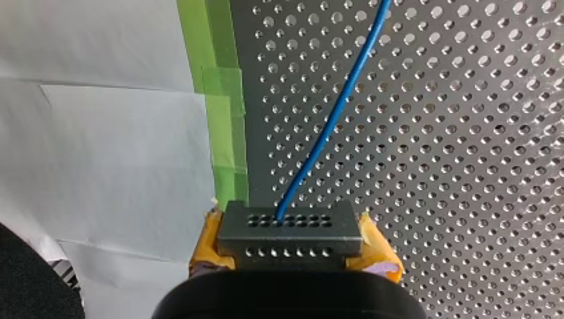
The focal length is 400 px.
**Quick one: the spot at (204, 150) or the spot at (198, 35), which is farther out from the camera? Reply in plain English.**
The spot at (204, 150) is more distant.

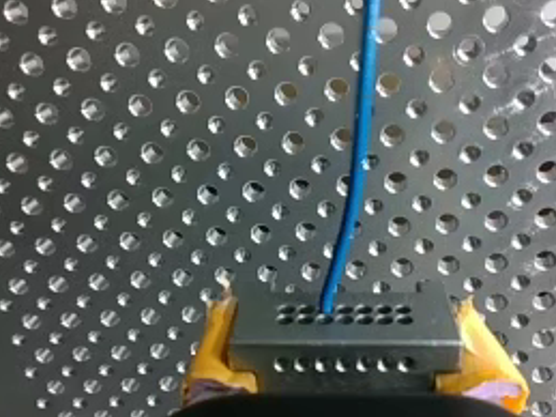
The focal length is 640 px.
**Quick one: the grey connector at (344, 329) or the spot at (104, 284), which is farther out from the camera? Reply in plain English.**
The spot at (104, 284) is more distant.

